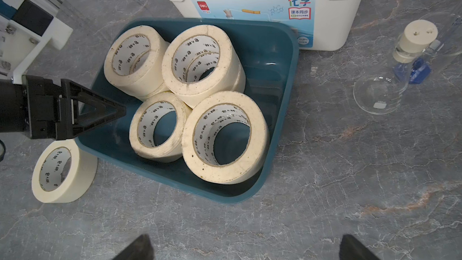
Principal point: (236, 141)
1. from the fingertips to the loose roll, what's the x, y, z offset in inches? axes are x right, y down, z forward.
[-12.9, 1.5, 10.0]
